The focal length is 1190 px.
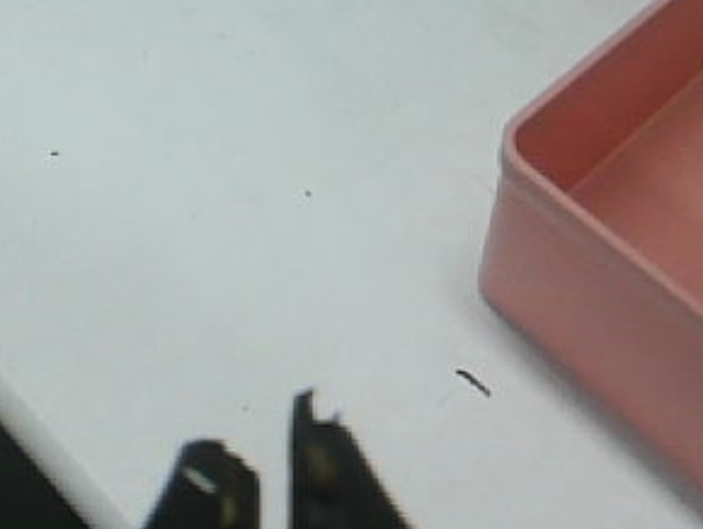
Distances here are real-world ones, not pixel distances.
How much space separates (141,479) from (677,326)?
19.0 centimetres

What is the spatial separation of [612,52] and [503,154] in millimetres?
58

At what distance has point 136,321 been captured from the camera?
456mm

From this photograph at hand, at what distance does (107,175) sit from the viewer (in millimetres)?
484

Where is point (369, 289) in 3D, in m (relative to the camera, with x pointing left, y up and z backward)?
(-0.007, -0.010, -0.474)

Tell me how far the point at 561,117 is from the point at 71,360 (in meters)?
0.200

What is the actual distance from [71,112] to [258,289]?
114 mm

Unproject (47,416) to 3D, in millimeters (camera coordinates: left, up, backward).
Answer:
(112, -56, -435)

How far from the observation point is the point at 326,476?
0.102 metres

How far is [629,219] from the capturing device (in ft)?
1.623

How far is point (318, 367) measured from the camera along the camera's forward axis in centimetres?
45.7

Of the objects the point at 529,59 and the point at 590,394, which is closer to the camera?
the point at 590,394

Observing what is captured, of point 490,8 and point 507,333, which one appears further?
point 490,8

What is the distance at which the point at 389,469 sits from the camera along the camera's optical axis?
44.1 centimetres

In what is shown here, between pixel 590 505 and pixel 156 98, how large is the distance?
238mm

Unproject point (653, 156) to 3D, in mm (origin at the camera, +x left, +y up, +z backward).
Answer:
(-125, 45, -511)

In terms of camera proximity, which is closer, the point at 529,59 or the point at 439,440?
the point at 439,440

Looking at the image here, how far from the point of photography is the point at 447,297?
47.6 centimetres

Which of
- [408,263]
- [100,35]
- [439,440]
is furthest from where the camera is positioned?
[100,35]

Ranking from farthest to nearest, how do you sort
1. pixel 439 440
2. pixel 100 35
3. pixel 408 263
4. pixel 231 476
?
1. pixel 100 35
2. pixel 408 263
3. pixel 439 440
4. pixel 231 476

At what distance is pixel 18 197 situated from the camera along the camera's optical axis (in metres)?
0.474

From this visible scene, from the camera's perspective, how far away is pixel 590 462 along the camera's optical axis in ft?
1.479

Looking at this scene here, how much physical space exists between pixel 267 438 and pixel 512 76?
199mm
